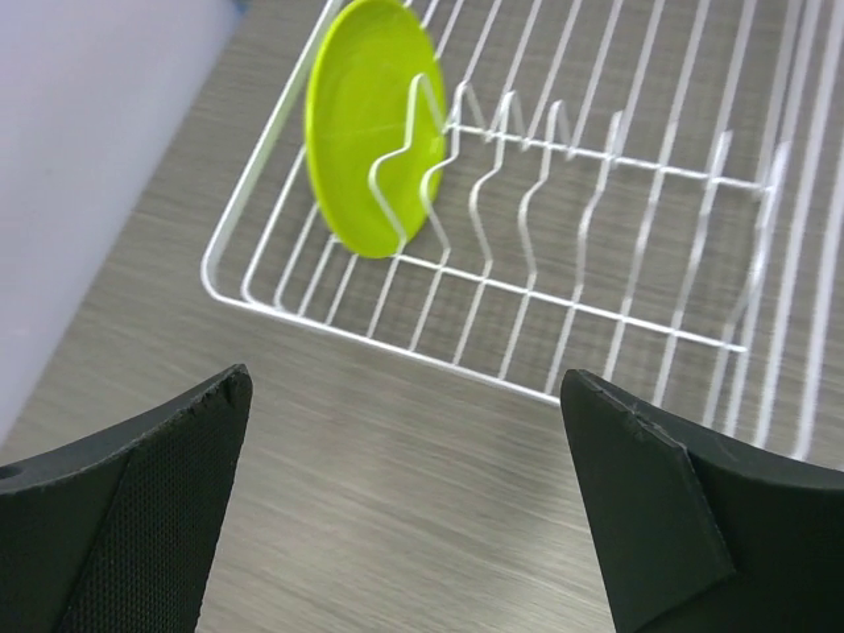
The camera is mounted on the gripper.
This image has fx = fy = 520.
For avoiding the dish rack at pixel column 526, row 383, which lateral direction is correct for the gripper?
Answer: Left.
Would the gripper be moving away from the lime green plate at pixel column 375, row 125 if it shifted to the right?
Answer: Yes.
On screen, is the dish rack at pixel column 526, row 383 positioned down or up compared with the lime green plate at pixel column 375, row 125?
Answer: Down.
